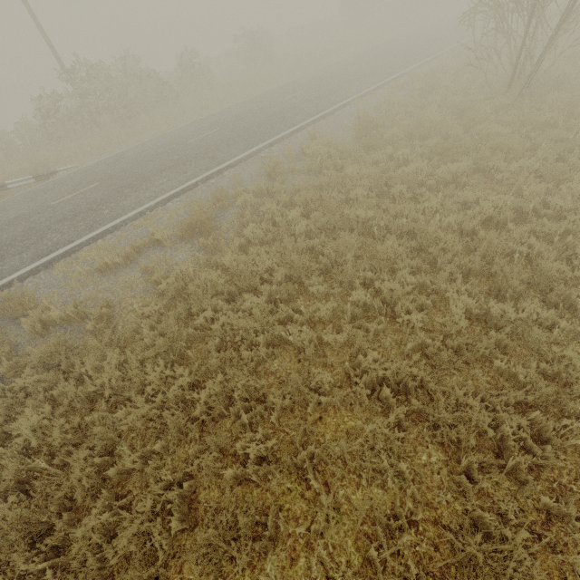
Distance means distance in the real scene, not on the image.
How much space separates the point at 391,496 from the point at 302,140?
11.6m

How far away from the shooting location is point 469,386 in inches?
152

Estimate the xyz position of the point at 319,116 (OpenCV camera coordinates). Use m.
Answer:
(1.30, -7.64, 12.77)

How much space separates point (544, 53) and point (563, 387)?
1140 centimetres

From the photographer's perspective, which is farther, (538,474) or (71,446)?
(71,446)

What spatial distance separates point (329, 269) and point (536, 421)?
3.92 meters

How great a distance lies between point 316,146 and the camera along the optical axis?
8891 mm

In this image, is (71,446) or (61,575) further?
(71,446)

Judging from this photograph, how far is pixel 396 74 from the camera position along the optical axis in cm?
1556

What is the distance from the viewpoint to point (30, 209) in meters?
10.4

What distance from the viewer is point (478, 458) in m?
3.17

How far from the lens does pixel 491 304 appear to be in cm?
437

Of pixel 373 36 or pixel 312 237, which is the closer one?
pixel 312 237

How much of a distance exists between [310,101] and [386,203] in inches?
399

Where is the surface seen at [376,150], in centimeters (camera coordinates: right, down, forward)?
(277, -445, 928)

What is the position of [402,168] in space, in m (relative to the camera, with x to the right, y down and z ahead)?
(2.95, -3.19, 7.59)

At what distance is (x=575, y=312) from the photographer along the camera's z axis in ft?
14.9

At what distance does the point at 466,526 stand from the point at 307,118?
46.0 feet

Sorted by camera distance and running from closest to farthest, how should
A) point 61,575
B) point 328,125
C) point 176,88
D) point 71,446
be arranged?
point 61,575 → point 71,446 → point 328,125 → point 176,88

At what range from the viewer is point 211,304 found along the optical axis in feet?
18.6

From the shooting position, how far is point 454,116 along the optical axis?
10.4 meters

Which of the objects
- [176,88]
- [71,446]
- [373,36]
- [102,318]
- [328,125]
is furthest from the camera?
[373,36]

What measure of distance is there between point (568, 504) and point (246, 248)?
21.7ft
